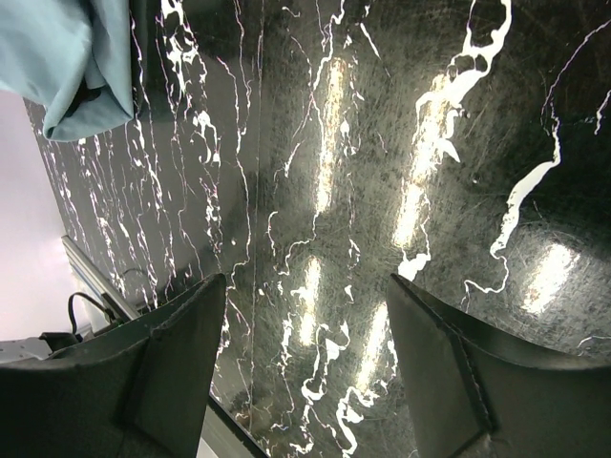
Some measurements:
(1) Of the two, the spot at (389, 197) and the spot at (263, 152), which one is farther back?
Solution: The spot at (263, 152), by depth.
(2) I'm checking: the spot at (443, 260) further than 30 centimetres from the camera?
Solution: Nope.
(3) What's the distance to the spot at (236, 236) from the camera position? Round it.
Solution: The spot at (236, 236) sits about 32 centimetres away.
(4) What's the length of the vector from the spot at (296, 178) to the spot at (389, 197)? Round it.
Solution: Roughly 7 centimetres.
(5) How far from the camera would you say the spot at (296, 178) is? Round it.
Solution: Its depth is about 24 centimetres.
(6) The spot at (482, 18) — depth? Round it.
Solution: Maybe 14 centimetres.
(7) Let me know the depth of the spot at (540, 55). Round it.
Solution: 13 centimetres.
